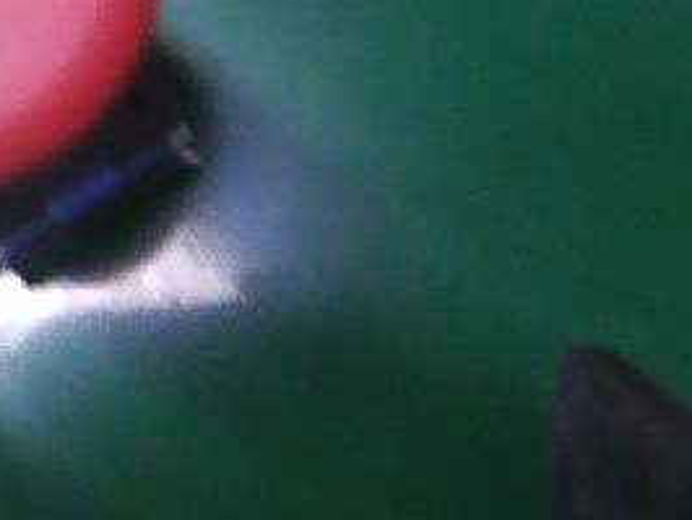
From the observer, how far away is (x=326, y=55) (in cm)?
17.9

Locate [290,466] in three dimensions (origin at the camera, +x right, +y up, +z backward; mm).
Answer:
(-8, -28, -175)

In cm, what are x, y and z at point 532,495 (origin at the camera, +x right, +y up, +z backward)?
(2.4, -3.1, -17.9)

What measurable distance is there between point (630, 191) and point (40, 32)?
0.109 metres

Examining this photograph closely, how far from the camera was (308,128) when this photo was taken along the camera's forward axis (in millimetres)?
178

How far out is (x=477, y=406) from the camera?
7.04 inches

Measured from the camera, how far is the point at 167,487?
174 millimetres

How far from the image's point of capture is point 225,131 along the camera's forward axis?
6.97 inches

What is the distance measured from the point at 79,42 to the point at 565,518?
6.1cm

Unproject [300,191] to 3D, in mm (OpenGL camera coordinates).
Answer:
(-6, 10, -178)

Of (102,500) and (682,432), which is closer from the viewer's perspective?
(682,432)

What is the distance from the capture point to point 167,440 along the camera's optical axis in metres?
0.174

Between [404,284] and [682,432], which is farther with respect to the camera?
[404,284]

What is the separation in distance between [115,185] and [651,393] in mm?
75

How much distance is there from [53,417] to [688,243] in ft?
0.296

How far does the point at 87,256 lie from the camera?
0.174 m

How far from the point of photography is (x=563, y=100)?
0.183m

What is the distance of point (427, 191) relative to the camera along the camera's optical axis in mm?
180

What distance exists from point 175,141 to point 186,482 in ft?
0.150

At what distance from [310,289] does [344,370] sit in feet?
0.038
